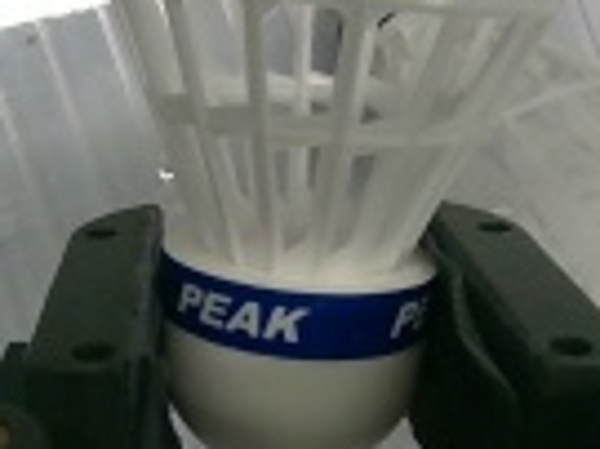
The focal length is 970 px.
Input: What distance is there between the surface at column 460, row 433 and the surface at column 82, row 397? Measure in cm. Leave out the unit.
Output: 3.5
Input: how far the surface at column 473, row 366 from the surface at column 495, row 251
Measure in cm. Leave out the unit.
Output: 1.7
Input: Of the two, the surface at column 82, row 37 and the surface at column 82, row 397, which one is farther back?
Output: surface at column 82, row 37
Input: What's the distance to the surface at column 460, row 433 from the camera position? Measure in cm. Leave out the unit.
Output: 8.9
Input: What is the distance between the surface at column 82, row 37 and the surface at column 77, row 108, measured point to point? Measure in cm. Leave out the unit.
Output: 1.2
